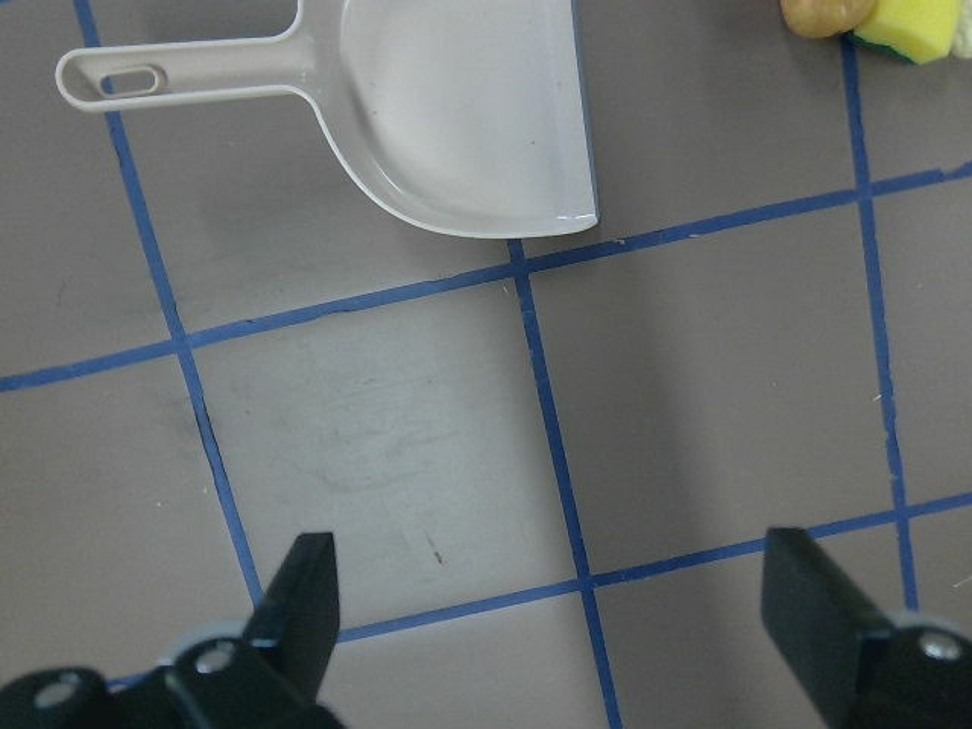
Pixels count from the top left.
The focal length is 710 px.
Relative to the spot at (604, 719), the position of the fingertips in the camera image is higher.
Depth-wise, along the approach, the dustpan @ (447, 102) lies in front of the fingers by 0.335 meters.
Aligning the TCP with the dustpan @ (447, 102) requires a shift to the left.
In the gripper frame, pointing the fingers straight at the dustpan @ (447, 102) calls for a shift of 0.052 meters left and 0.142 meters up.
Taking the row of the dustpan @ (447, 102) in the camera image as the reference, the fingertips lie below it.
